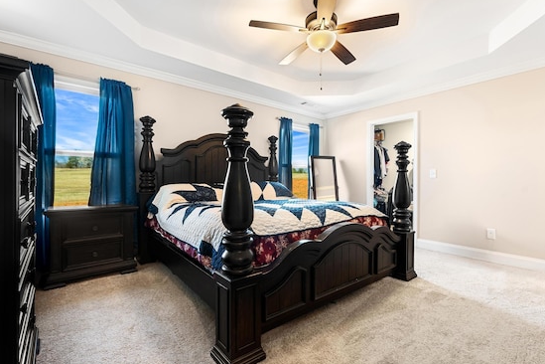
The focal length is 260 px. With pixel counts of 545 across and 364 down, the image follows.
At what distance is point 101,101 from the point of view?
3113 mm

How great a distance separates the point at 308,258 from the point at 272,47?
2590mm

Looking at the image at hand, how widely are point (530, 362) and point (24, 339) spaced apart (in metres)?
2.49

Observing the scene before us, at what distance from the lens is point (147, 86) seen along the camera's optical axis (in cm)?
348

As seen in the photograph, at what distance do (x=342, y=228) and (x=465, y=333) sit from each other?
1.04 metres

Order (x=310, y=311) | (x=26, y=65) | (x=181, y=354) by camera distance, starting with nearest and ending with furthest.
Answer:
(x=26, y=65), (x=181, y=354), (x=310, y=311)

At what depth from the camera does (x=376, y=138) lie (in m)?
5.38

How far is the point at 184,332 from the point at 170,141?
8.41ft

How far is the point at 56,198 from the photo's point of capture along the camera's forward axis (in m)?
2.99

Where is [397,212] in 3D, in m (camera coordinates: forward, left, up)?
(2.60, -1.30, -0.32)

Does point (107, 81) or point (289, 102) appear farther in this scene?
point (289, 102)

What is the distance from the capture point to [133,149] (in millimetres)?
3286

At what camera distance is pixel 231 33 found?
2957 mm

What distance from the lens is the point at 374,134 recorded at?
504 centimetres

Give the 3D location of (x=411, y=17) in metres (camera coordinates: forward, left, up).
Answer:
(2.52, -1.36, 1.60)

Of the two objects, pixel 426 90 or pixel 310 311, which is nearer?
pixel 310 311

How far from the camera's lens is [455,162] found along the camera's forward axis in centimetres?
345

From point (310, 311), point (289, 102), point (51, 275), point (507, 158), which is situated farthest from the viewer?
point (289, 102)

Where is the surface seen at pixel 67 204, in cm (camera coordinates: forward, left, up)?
(304, 225, -25)

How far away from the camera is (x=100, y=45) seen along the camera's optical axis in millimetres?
2900

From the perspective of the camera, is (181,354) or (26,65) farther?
(181,354)

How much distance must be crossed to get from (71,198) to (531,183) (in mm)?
5234

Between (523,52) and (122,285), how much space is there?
4715 mm
